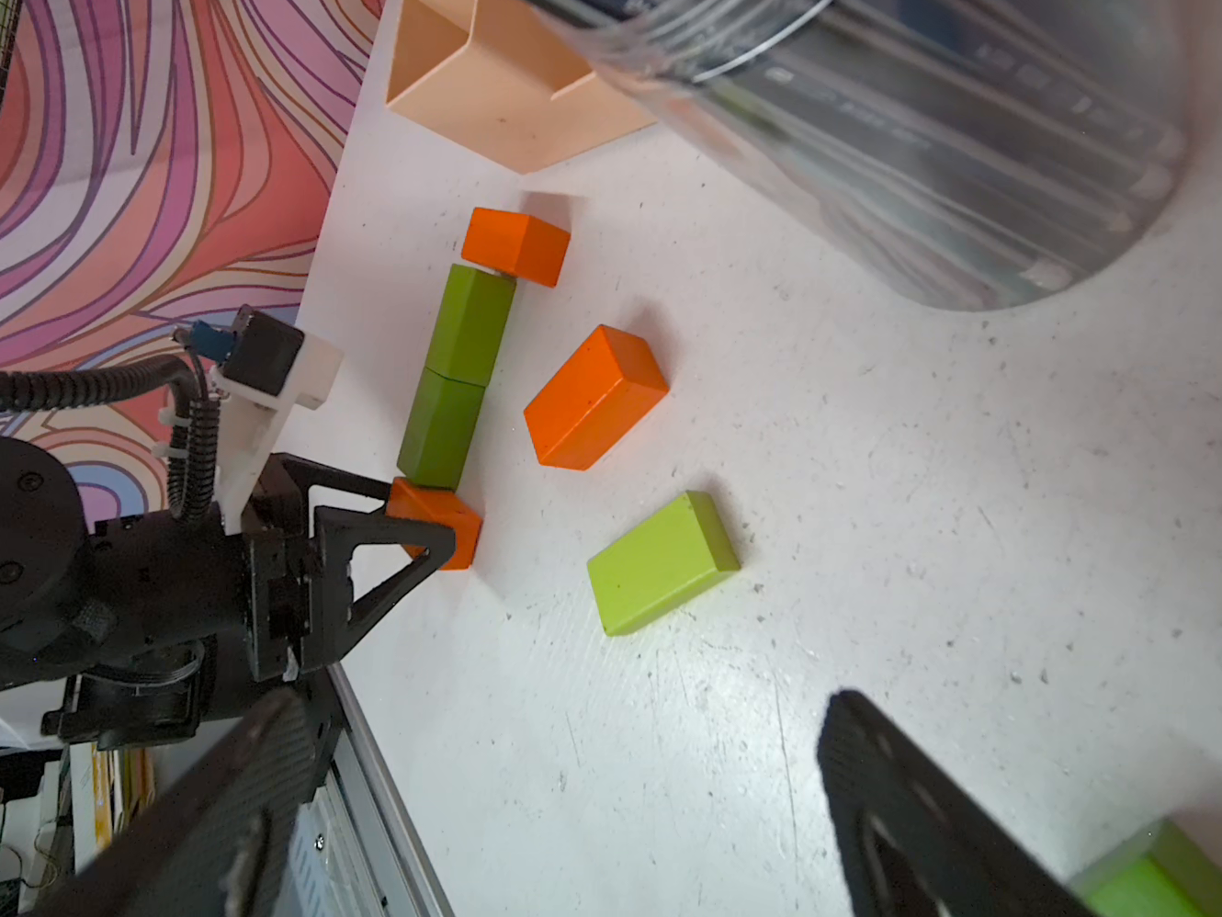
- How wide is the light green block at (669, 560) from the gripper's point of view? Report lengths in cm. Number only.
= 3.2
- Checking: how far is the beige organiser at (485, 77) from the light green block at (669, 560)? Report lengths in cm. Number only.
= 20.9
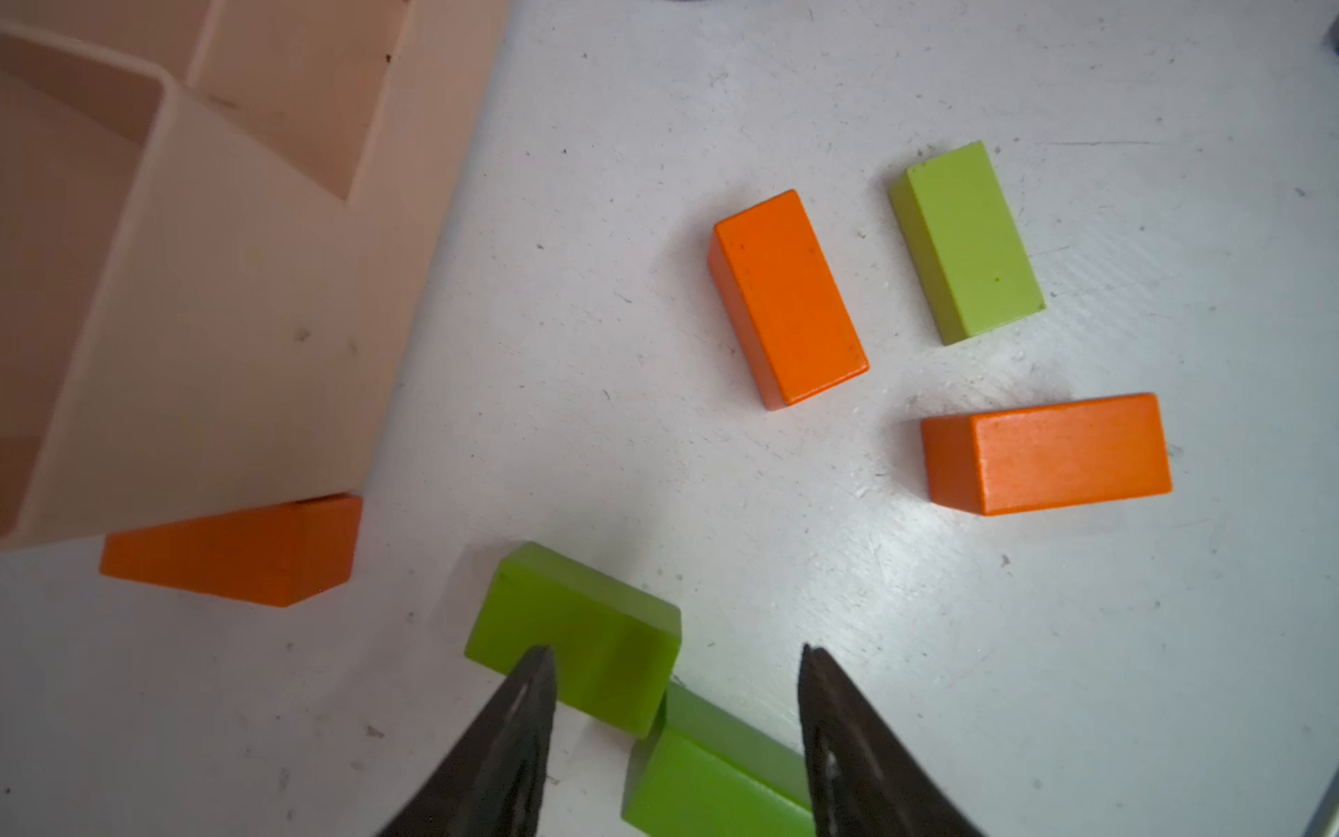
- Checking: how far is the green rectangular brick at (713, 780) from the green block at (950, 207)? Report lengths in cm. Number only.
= 18.9
